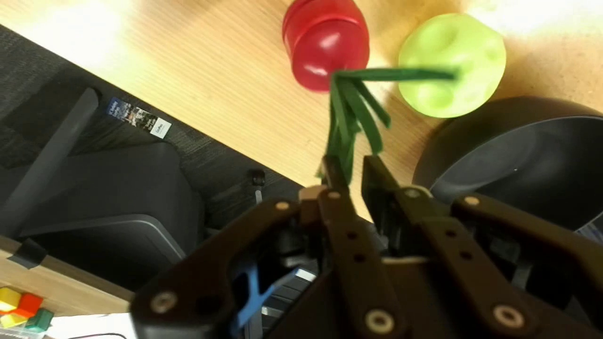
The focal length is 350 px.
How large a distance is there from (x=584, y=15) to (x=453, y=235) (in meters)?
0.240

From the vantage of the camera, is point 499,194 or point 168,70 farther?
point 499,194

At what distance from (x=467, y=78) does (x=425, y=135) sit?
4.09 inches

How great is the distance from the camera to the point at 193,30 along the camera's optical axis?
0.229 metres

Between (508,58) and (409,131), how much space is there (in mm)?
87

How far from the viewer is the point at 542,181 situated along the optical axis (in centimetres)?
32.4

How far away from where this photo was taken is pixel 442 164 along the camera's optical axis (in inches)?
10.03

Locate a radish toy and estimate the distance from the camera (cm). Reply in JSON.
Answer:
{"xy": [329, 51], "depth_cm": 18.9}

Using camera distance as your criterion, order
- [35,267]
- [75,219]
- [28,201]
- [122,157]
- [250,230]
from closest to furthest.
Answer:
[250,230] → [35,267] → [28,201] → [75,219] → [122,157]

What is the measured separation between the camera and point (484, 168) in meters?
0.327

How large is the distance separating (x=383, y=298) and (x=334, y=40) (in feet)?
0.487

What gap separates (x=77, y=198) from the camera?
1.130 metres

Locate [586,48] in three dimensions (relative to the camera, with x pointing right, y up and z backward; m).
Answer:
(0.208, 0.090, -0.253)

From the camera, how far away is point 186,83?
253 millimetres

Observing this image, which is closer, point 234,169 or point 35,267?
point 35,267

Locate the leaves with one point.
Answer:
(346, 117)

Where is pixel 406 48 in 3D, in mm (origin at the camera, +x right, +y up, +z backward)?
(69, 81, -229)

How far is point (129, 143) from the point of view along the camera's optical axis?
1315mm

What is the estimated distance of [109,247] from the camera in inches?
42.44
